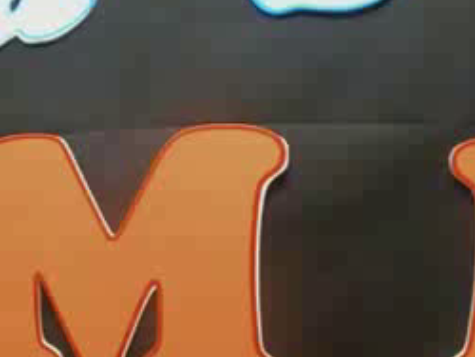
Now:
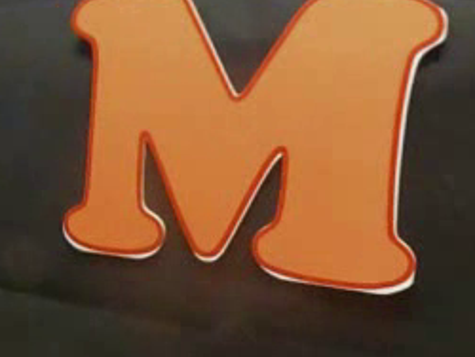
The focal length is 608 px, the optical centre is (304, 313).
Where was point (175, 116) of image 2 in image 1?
[62, 257]
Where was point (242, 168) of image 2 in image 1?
[123, 301]
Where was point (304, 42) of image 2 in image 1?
[167, 182]
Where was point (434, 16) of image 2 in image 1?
[276, 146]
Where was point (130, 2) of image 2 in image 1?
[17, 151]
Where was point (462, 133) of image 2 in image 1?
[311, 252]
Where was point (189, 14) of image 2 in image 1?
[67, 160]
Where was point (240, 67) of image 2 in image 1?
[113, 209]
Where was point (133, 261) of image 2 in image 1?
out of view
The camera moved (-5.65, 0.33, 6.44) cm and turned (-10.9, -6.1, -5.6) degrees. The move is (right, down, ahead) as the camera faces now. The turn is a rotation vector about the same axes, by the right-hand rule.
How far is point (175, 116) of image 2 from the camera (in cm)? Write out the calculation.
Same point in image 1: (62, 257)
Lens distortion: too large to triangulate
Depth by eye ≈ 53.8 cm
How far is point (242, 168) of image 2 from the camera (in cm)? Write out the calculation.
Same point in image 1: (123, 301)
Lens distortion: too large to triangulate
Depth by eye ≈ 54.0 cm
